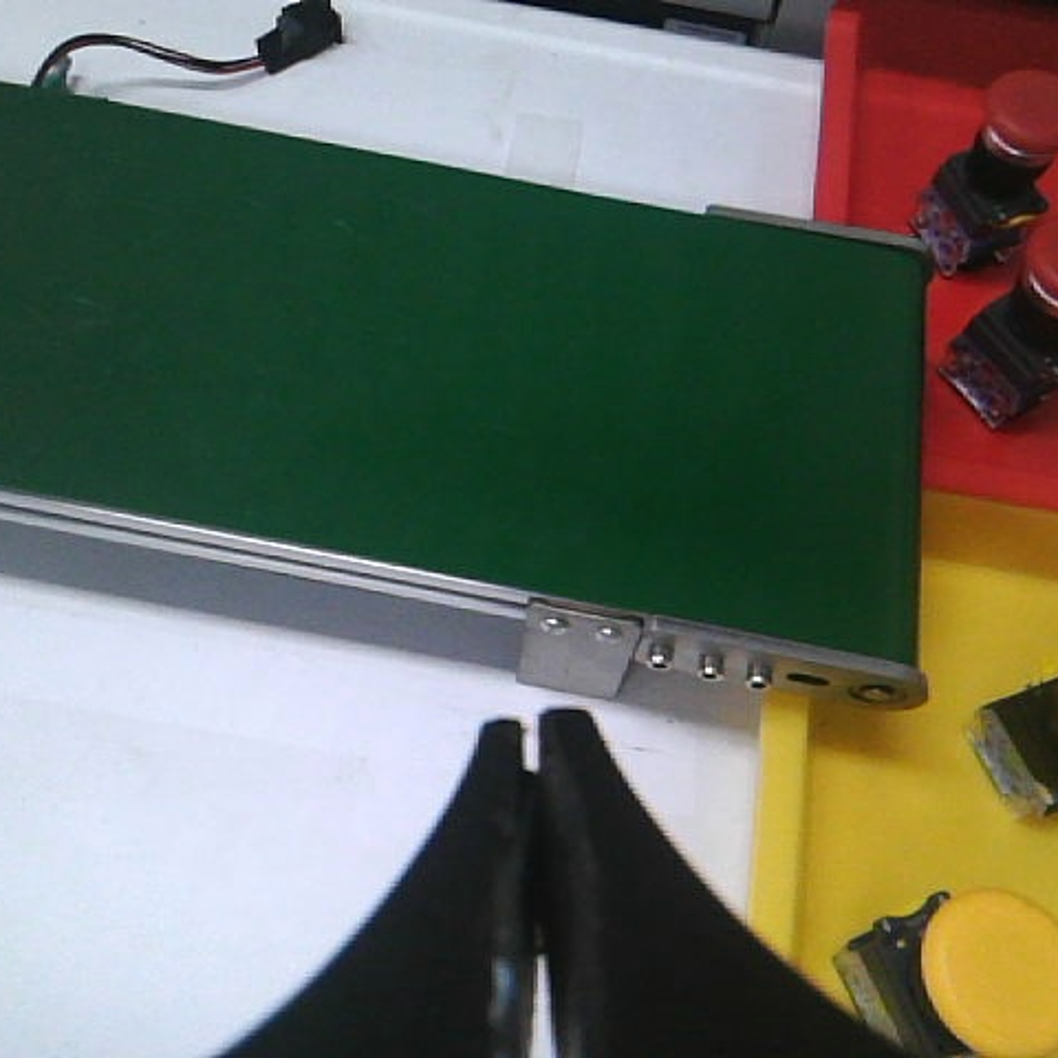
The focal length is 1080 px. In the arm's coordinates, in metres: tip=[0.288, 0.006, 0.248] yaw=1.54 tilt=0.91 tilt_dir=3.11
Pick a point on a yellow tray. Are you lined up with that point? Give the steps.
Yellow tray: at (882, 814)
Spot straight below the gripper: (550, 1032)
Gap right in the picture ≈ 0.108 m
Gap up in the picture ≈ 0.058 m
Picture right, in the arm's axes = (cos(yaw), sin(yaw)) = (cos(1.54), sin(1.54)) = (0.031, 1.000)
Picture up, in the arm's axes = (-sin(yaw), cos(yaw)) = (-1.000, 0.031)
Move = gap right × picture right + gap up × picture up = 0.108 × (0.031, 1.000) + 0.058 × (-1.000, 0.031) = (-0.055, 0.110) m
Goal = tip + move = (0.288, 0.006) + (-0.055, 0.110) = (0.233, 0.116) m
Length of the move = √((-0.055)² + 0.110²) = 0.123 m
Lined up (within 0.02 m)? 0.123 ≥ 0.02, so no
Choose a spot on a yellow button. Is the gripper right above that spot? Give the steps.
Yellow button: at (1001, 968)
Spot straight below the gripper: (550, 1032)
Gap right in the picture ≈ 0.107 m
Gap up in the picture ≈ 0.003 m
Picture right, in the arm's axes = (cos(yaw), sin(yaw)) = (cos(1.54), sin(1.54)) = (0.031, 1.000)
Picture up, in the arm's axes = (-sin(yaw), cos(yaw)) = (-1.000, 0.031)
Move = gap right × picture right + gap up × picture up = 0.107 × (0.031, 1.000) + 0.003 × (-1.000, 0.031) = (0.000, 0.107) m
Goal = tip + move = (0.288, 0.006) + (0.000, 0.107) = (0.288, 0.113) m
Length of the move = √(0.000² + 0.107²) = 0.107 m
Lined up (within 0.02 m)? 0.107 ≥ 0.02, so no
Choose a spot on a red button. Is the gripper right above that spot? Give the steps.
Red button: at (1034, 111)
Spot straight below the gripper: (550, 1032)
Gap right in the picture ≈ 0.183 m
Gap up in the picture ≈ 0.283 m
Picture right, in the arm's axes = (cos(yaw), sin(yaw)) = (cos(1.54), sin(1.54)) = (0.031, 1.000)
Picture up, in the arm's axes = (-sin(yaw), cos(yaw)) = (-1.000, 0.031)
Move = gap right × picture right + gap up × picture up = 0.183 × (0.031, 1.000) + 0.283 × (-1.000, 0.031) = (-0.277, 0.192) m
Goal = tip + move = (0.288, 0.006) + (-0.277, 0.192) = (0.011, 0.198) m
Length of the move = √((-0.277)² + 0.192²) = 0.337 m
Lined up (within 0.02 m)? 0.337 ≥ 0.02, so no
